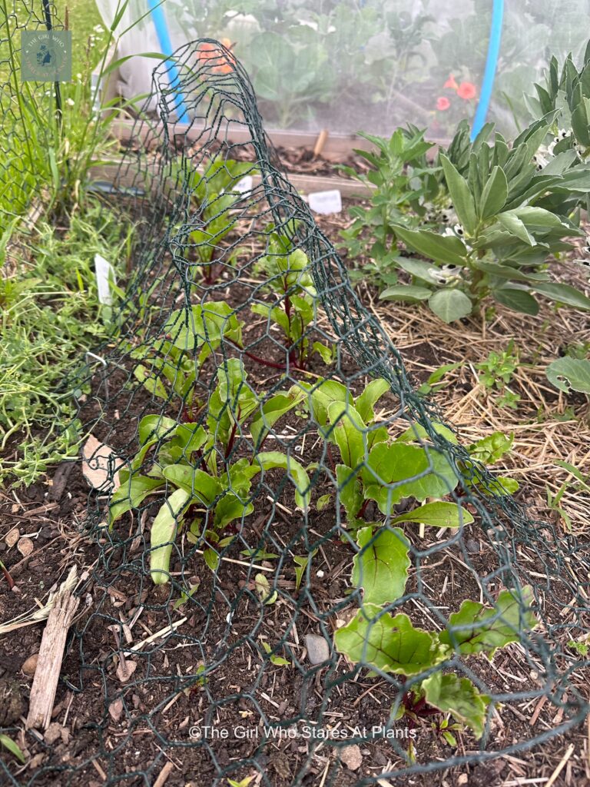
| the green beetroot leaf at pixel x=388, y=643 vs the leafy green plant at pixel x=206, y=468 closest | the green beetroot leaf |
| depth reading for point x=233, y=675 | 693 millimetres |
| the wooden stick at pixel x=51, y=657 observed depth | 694 millimetres |
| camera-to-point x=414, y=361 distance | 1002 millimetres |
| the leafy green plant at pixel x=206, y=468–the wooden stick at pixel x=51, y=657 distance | 213 millimetres |
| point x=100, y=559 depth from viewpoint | 756 millimetres |
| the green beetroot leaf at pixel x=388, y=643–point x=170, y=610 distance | 199 millimetres |
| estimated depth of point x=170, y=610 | 730 millimetres |
